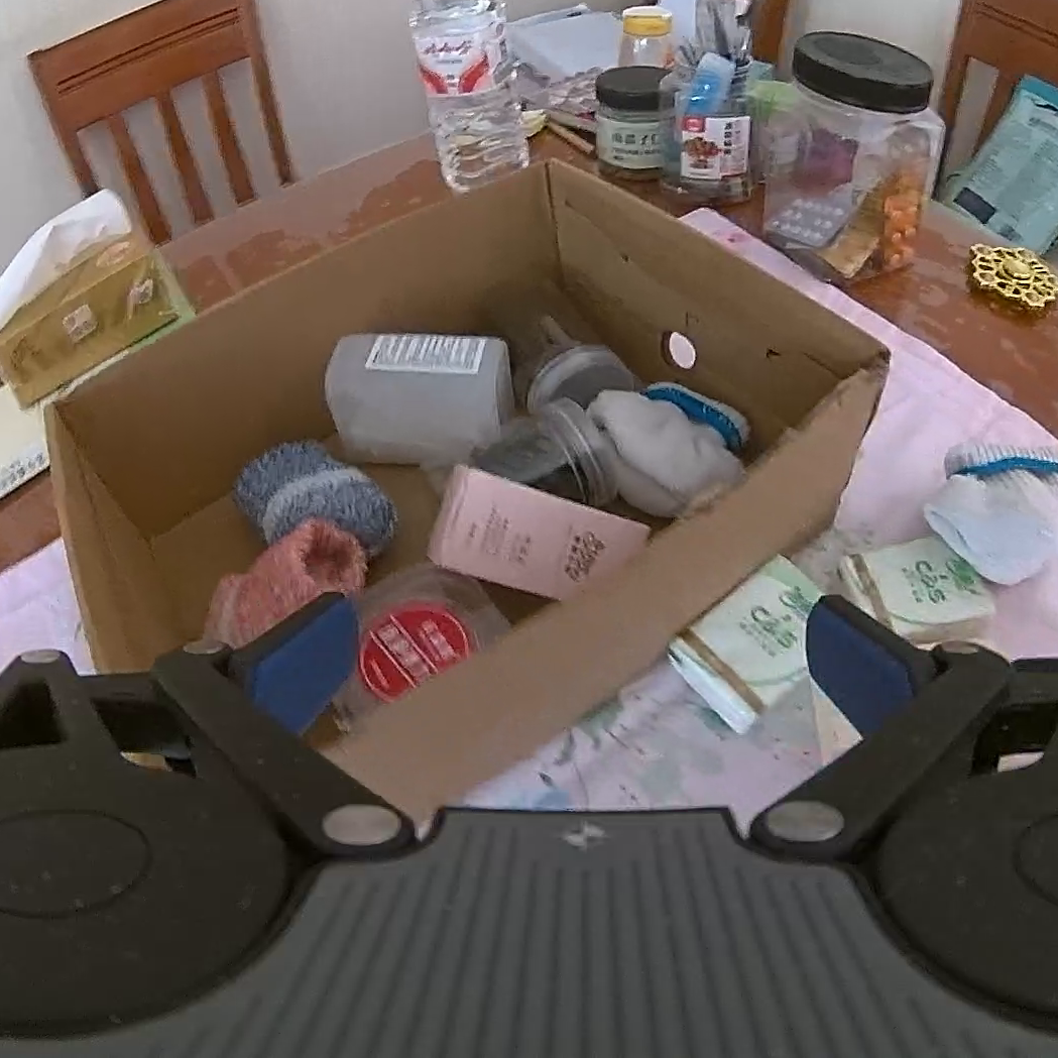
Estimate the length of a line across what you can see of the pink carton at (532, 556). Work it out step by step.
True span ~ 3.9 cm
Endpoints: (521, 590), (552, 495)
Span in pixels = sqrt((552 - 521)**2 + (590 - 495)**2) = 100 px
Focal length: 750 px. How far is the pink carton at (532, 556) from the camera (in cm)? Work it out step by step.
Distance from the camera = focal length * true span / span in pixels = 750 * 3.9 / 100 = 29.2 cm
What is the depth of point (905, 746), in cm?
7.1
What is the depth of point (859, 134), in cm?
40.9
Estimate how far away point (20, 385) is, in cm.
39.4
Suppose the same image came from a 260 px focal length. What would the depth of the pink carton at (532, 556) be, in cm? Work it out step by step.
Distance from the camera = focal length * true span / span in pixels = 260 * 3.9 / 100 = 10.1 cm
